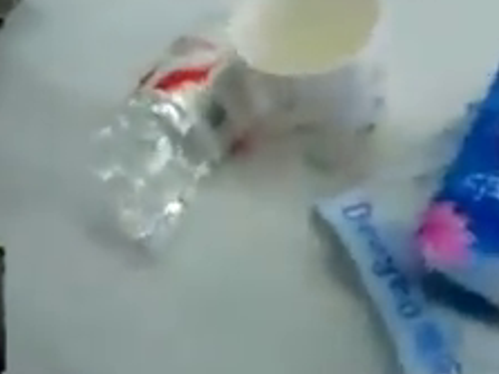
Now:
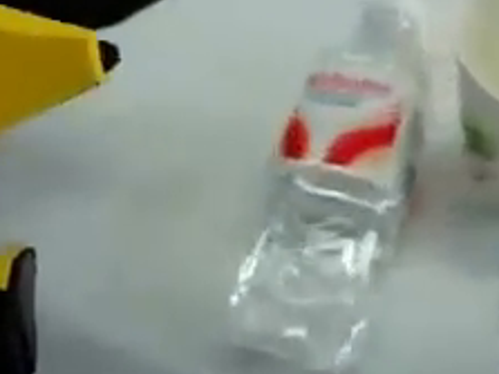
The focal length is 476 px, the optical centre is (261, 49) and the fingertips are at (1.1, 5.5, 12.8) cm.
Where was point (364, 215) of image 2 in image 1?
[174, 131]
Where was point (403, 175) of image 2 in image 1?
[209, 108]
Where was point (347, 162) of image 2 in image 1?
[166, 89]
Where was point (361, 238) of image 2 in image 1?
[165, 143]
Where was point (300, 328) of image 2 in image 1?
[132, 205]
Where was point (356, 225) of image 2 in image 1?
[161, 132]
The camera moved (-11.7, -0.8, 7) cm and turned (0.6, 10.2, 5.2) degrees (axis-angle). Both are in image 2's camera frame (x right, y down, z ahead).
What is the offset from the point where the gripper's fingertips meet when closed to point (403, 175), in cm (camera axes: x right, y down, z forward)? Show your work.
Same point in image 1: (209, 108)
Lens distortion: large, but it has little effect on this depth
Corrected for the turn = (209, 108) rotated by (-0.6, -10.2, -5.2) degrees = (127, 124)
Disparity in x = 127 − 403 = -276 px
Pixels from centre = 127 − 261 = -134 px
Depth = (focal length × move right − pixels from centre × move ahead) / disparity = (476 × (-11.7) − (-134) × 7) / (-276) = (-5569.2 − (-938)) / (-276) = -4631.2 / (-276) = 16.8 cm
Right of the camera ≈ 5.3 cm
Down from the camera ≈ 4.7 cm
From the fingertips = (right, down, depth) − fingertips = (5.3, 4.7, 16.8) − (1.1, 5.5, 12.8) = (4.2, -0.8, 4.0) cm
Between the fingers? no
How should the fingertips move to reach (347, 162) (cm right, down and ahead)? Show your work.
Same point in image 1: (166, 89)
Lens distortion: small
Corrected for the turn = (166, 89) rotated by (-0.6, -10.2, -5.2) degrees = (78, 109)
Disparity in x = 78 − 347 = -269 px
Pixels from centre = 78 − 261 = -183 px
Depth = (focal length × move right − pixels from centre × move ahead) / disparity = (476 × (-11.7) − (-183) × 7) / (-269) = (-5569.2 − (-1281)) / (-269) = -4288.2 / (-269) = 15.9 cm
Right of the camera ≈ 3.0 cm
Down from the camera ≈ 3.9 cm
From the fingertips = (right, down, depth) − fingertips = (3.0, 3.9, 15.9) − (1.1, 5.5, 12.8) = (1.9, -1.6, 3.1) cm
Between the fingers? no
